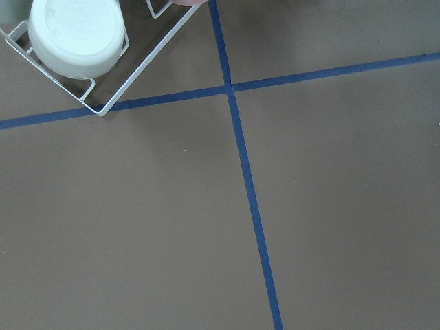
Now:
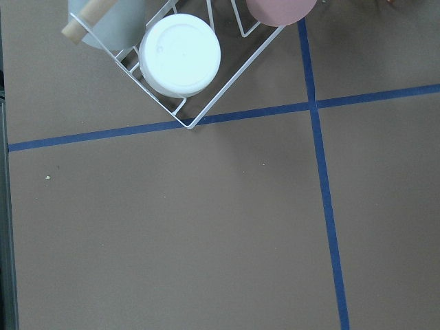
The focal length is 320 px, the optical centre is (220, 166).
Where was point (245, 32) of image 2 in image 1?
[155, 13]
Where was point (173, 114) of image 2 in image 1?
[81, 100]
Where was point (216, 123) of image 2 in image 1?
[131, 109]
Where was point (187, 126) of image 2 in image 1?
[98, 112]
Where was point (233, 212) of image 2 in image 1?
[155, 203]
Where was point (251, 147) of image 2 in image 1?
[169, 133]
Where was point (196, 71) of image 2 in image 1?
[96, 39]
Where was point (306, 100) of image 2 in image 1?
[223, 84]
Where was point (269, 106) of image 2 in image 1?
[185, 90]
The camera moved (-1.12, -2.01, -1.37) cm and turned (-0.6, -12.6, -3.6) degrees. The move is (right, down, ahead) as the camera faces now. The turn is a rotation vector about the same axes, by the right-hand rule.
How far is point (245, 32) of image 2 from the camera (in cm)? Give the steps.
In image 1: (155, 13)
Lens distortion: small
With the camera's turn undone = (155, 13) rotated by (0.6, 12.6, 3.6) degrees = (236, 10)
Disparity in y = 10 − 32 = -22 px
Pixels from centre = 10 − 166 = -156 px
Depth = (focal length × move down − pixels from centre × move ahead) / disparity = (320 × (-2.01) − (-156) × (-1.37)) / (-22) = (-643.2 − 213.72) / (-22) = -856.92 / (-22) = 39.0 cm
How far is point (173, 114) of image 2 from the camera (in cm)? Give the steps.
In image 1: (81, 100)
Lens distortion: small
With the camera's turn undone = (81, 100) rotated by (0.6, 12.6, 3.6) degrees = (162, 95)
Disparity in y = 95 − 114 = -19 px
Pixels from centre = 95 − 166 = -71 px
Depth = (focal length × move down − pixels from centre × move ahead) / disparity = (320 × (-2.01) − (-71) × (-1.37)) / (-19) = (-643.2 − 97.27) / (-19) = -740.47 / (-19) = 39.0 cm
